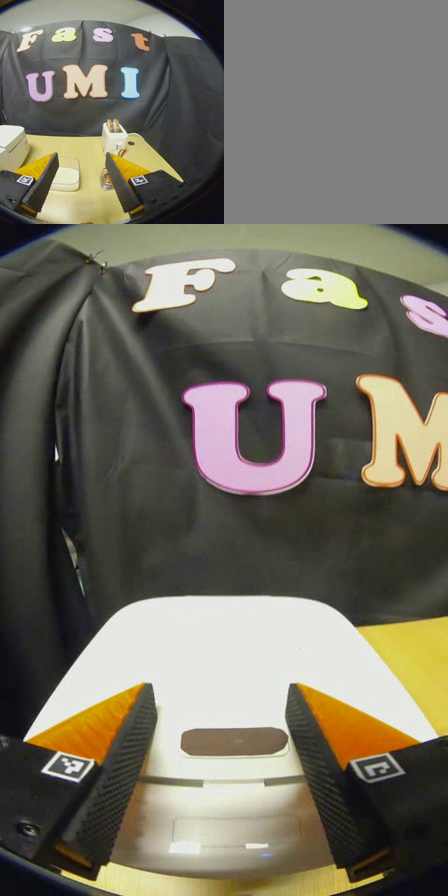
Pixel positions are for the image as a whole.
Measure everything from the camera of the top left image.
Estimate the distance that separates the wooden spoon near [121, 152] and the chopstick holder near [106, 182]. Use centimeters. 14.9
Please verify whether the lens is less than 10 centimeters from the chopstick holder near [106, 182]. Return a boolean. False
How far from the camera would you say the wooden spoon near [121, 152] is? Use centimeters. 37.6
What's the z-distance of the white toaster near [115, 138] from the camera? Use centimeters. 51.9
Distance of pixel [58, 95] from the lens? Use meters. 0.720
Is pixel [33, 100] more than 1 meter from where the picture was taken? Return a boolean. False
